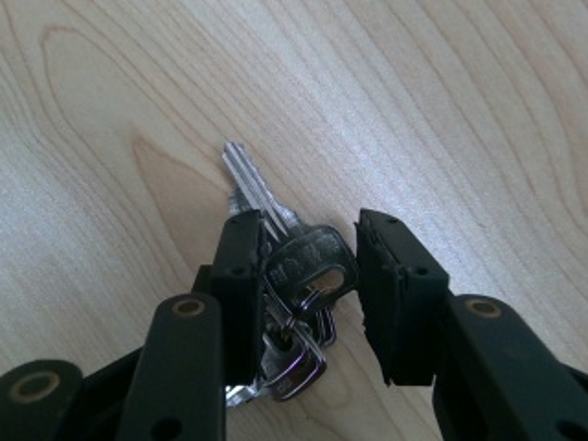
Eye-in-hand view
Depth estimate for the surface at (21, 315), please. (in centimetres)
The camera is 11.7 cm from the surface at (21, 315).
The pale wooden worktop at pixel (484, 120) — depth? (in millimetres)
It's about 124 mm away.
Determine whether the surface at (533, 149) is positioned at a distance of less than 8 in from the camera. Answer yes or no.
yes
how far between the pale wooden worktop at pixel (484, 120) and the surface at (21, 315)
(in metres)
Roughly 0.153 m.
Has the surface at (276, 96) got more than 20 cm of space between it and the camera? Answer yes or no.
no
